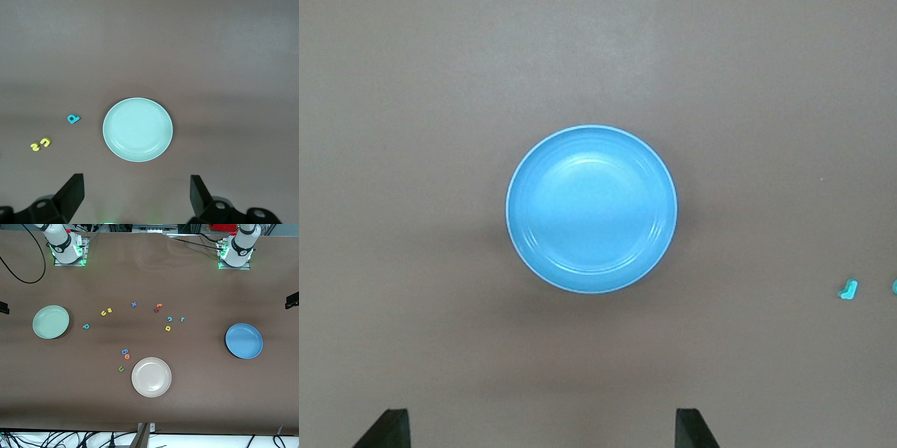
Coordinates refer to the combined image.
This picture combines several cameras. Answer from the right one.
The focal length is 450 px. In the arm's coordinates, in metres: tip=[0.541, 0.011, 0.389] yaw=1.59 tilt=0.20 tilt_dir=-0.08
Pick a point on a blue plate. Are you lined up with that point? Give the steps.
Blue plate: at (592, 208)
Spot straight below the gripper: (569, 207)
Offset right in the picture ≈ 0.027 m
Offset up in the picture ≈ -0.002 m
Picture right, in the arm's axes = (cos(yaw), sin(yaw)) = (cos(1.59), sin(1.59)) = (-0.019, 1.000)
Picture up, in the arm's axes = (-sin(yaw), cos(yaw)) = (-1.000, -0.019)
Move = offset right · picture right + offset up · picture up = 0.027 · (-0.019, 1.000) + (-0.002) · (-1.000, -0.019) = (0.001, 0.027) m
Goal = tip + move = (0.541, 0.011) + (0.001, 0.027) = (0.542, 0.038) m
Length of the move = √(0.001² + 0.027²) = 0.027 m
Lined up (within 0.02 m)? 0.027 ≥ 0.02, so no
